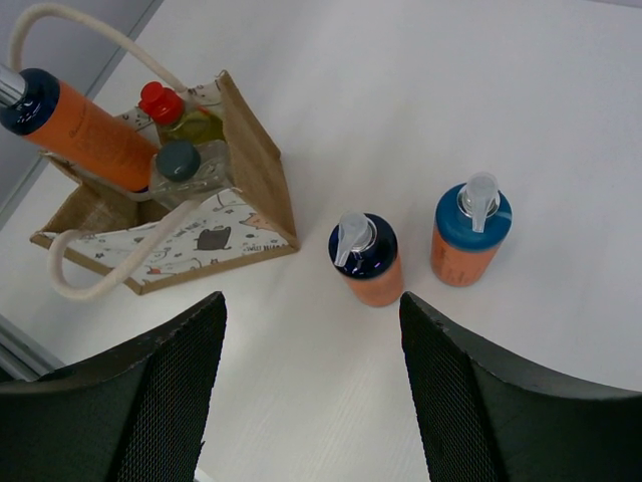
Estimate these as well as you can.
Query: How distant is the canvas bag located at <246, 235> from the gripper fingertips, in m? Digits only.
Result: 0.299
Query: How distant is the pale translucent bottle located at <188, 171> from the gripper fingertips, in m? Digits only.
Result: 0.221
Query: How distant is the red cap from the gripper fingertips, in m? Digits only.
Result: 0.254
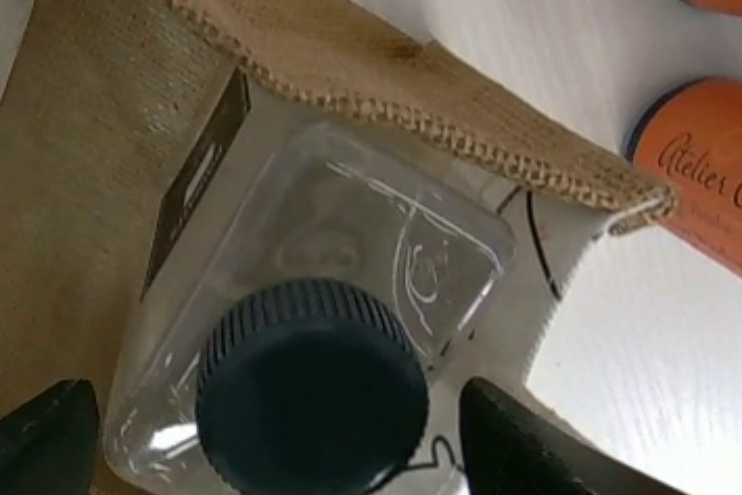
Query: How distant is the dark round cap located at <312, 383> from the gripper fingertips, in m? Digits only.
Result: 0.032
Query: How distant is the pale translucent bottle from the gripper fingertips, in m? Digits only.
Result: 0.034
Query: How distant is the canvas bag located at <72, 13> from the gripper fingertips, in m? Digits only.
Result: 0.169
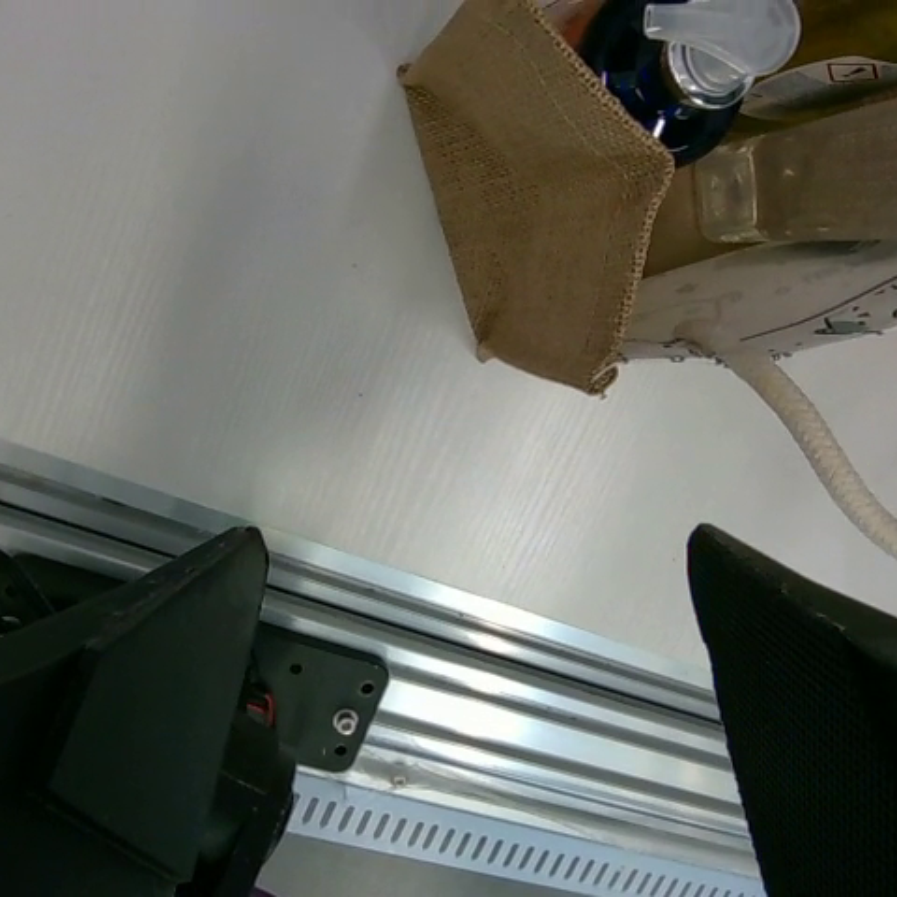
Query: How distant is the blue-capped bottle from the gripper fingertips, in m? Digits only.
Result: 0.142
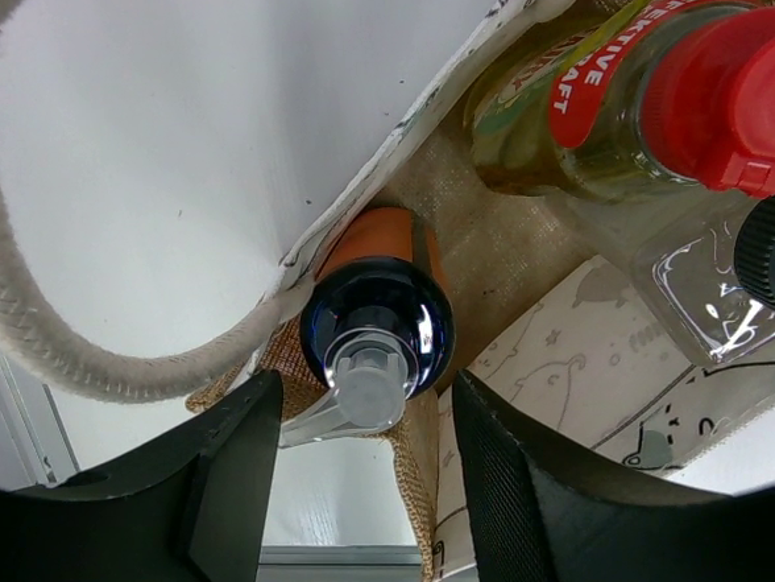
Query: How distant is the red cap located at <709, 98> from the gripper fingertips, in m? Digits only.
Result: 0.103
